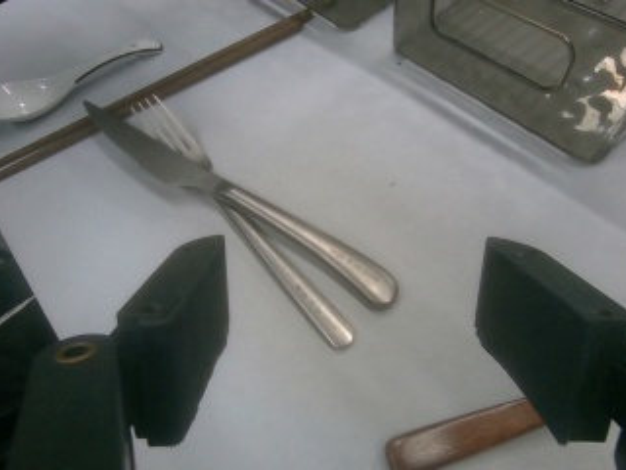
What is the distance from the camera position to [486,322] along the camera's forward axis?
0.316 feet

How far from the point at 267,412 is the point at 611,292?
166 millimetres

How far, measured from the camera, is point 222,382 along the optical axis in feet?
0.644

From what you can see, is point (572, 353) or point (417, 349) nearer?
point (572, 353)

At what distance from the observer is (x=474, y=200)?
0.227 metres

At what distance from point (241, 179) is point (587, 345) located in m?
0.213

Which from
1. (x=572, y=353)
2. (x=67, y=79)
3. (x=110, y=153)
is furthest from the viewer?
(x=67, y=79)

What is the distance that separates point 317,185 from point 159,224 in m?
0.095

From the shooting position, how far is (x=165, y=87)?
0.995 feet

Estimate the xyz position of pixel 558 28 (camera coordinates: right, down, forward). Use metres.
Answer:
(0.110, -0.093, 0.189)

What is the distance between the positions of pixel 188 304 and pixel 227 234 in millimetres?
162

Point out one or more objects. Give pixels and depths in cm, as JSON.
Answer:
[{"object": "knife", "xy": [233, 196], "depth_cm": 23.7}]

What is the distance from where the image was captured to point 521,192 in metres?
0.226

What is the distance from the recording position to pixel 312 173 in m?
0.250

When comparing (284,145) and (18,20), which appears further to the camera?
(18,20)

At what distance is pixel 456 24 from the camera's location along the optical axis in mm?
234

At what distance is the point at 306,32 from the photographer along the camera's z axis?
31.6 cm

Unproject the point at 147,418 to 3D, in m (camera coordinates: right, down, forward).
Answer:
(-0.028, 0.031, 0.073)
